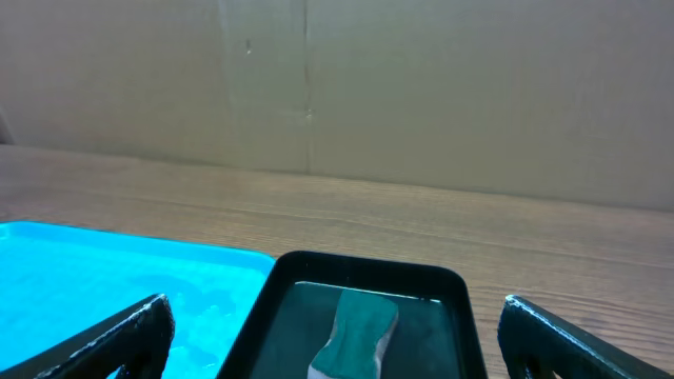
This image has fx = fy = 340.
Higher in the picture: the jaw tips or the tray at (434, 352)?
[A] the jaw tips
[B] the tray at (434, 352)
A
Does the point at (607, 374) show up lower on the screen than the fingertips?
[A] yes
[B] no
A
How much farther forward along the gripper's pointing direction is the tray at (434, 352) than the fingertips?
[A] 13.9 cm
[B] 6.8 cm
A
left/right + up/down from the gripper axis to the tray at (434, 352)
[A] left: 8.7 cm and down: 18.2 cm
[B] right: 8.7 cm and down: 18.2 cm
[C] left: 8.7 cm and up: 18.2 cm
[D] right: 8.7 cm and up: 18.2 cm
B
